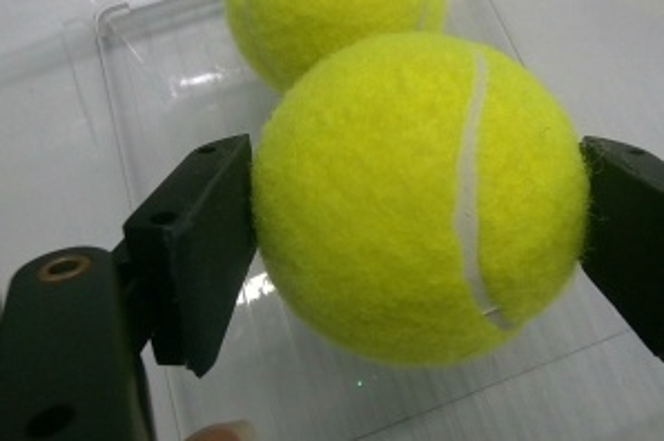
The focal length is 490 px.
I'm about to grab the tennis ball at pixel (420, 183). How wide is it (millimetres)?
roughly 67 millimetres

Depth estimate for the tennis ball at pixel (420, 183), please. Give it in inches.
roughly 3.3 inches

